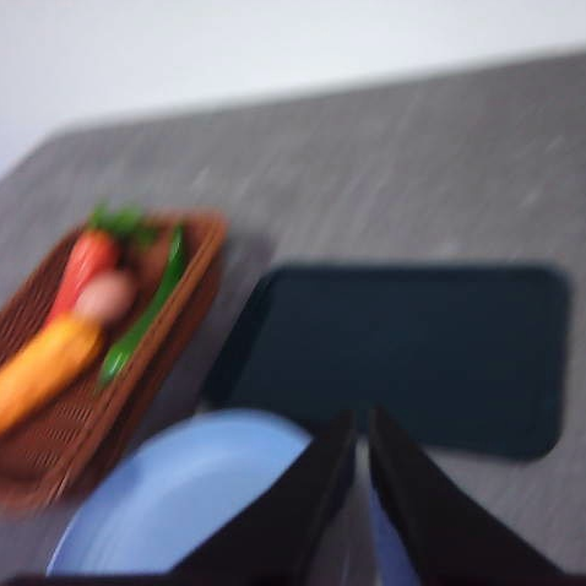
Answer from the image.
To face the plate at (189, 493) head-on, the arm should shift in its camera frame down.
